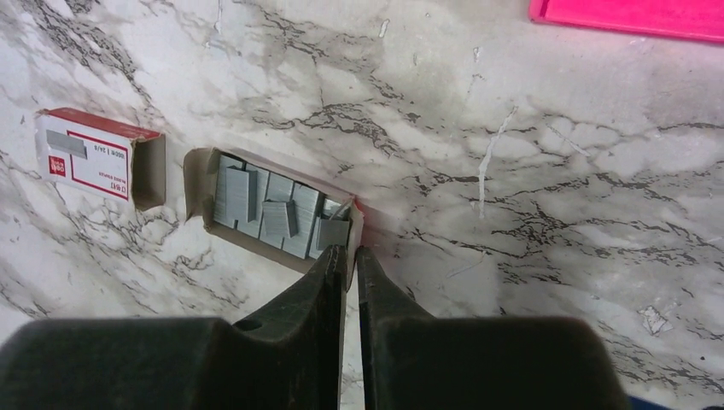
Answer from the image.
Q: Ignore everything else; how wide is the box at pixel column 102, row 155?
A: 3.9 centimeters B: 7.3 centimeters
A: A
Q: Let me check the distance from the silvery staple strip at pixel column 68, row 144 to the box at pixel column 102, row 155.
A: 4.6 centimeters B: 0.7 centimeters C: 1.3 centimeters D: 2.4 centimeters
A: D
